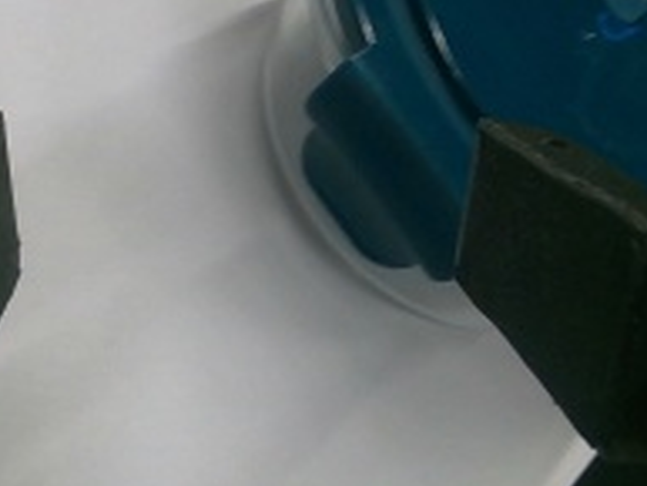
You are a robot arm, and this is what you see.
* **range offset the container at <554, 35> behind the spot at pixel <1, 450>:** 47 mm
* **the spot at pixel <346, 266> z distance from camera:** 218 mm
* **Euclidean distance the spot at pixel <296, 296> to the container at <554, 35>:** 95 mm
* **the spot at pixel <296, 296> z-depth:** 204 mm
* **the spot at pixel <645, 11> camera distance:** 220 mm
* **distance from camera to the spot at pixel <152, 21>:** 209 mm
* **depth of the spot at pixel <92, 273>:** 171 mm
* **d(the spot at pixel <346, 266>, the spot at pixel <645, 11>):** 111 mm
